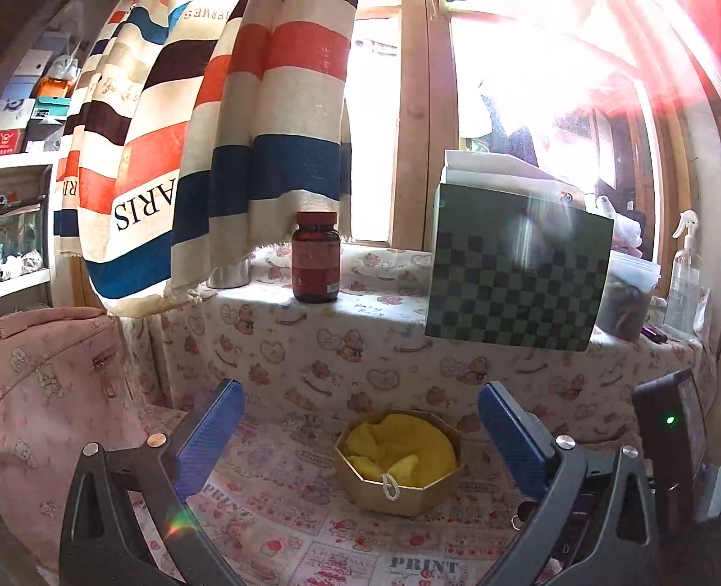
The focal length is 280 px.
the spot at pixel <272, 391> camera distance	33 cm.
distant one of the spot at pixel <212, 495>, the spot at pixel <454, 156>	The spot at pixel <454, 156>.
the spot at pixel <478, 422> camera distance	28 cm.
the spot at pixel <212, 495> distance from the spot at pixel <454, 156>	40 cm.
